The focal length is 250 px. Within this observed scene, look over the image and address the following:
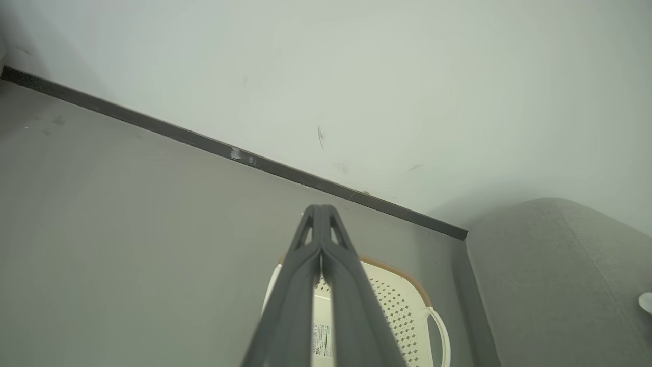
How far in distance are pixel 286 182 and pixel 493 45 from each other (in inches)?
22.17

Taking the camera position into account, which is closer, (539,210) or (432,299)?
(539,210)

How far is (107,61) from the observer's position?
1.829 ft

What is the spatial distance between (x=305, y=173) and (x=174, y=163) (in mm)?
341

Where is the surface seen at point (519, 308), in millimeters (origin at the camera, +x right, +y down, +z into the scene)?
(372, 251, 451)

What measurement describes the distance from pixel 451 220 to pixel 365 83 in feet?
1.694

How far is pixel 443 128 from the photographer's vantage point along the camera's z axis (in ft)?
1.822

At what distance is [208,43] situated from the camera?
1.651 ft

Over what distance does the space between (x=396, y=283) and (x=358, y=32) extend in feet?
1.559

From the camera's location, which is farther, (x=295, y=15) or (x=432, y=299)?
(x=432, y=299)

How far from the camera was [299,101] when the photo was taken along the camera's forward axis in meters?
0.564

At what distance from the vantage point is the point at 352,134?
604 millimetres

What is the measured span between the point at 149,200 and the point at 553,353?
2.675 feet

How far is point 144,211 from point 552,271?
0.810 meters

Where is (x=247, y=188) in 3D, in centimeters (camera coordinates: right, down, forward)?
(-20.3, 3.0, 65.6)

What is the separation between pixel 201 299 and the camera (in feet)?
1.468

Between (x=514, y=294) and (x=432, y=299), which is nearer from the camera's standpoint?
(x=514, y=294)

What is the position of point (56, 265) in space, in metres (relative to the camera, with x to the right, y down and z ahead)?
(-0.463, 0.152, 0.396)

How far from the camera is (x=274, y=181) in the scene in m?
0.704

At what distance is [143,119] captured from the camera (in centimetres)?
65.5

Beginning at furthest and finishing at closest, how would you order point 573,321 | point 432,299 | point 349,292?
point 432,299 > point 573,321 > point 349,292

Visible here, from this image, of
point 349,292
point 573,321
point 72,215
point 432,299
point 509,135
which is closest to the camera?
point 349,292

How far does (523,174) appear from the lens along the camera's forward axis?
0.604 metres
